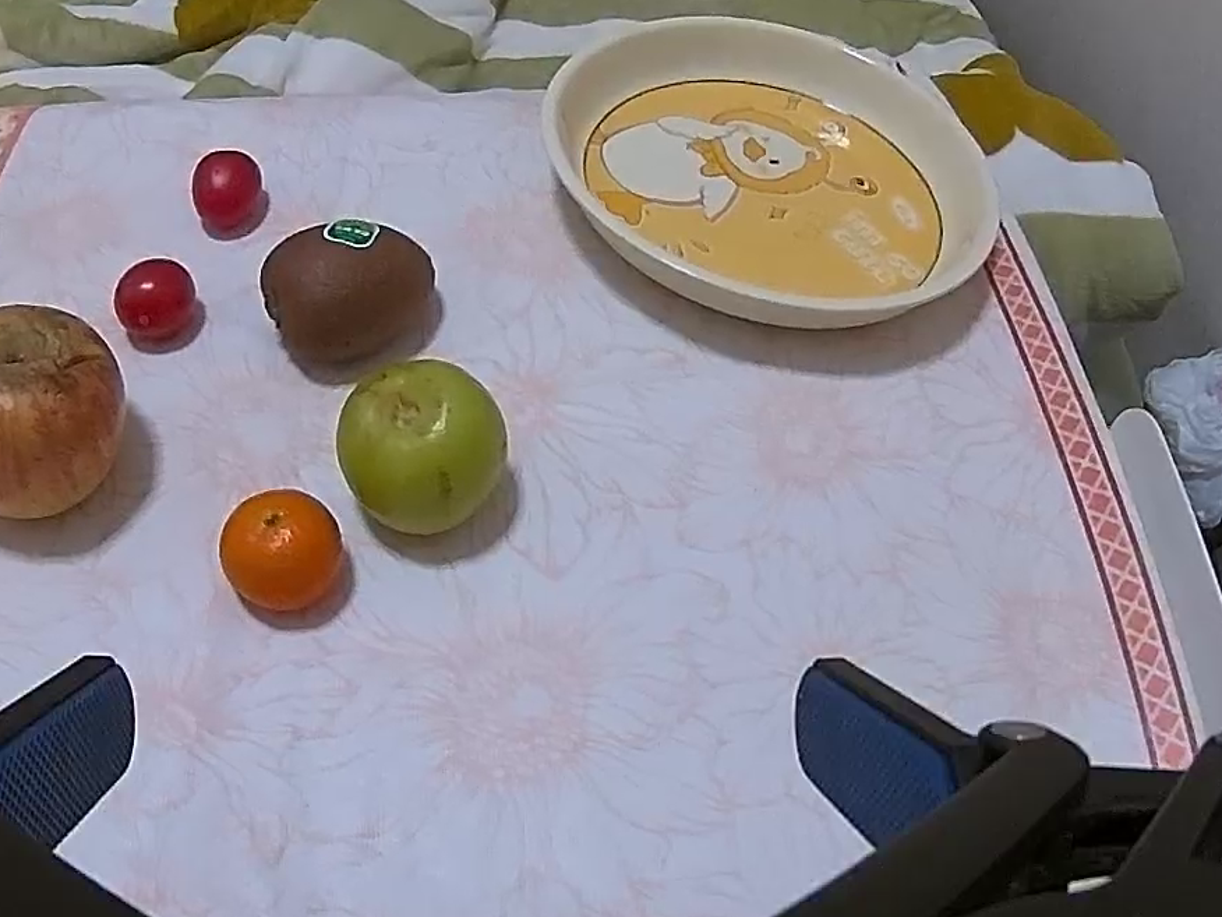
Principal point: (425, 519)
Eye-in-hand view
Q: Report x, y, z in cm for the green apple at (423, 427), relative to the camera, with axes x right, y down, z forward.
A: (-1.0, 0.2, 31.0)
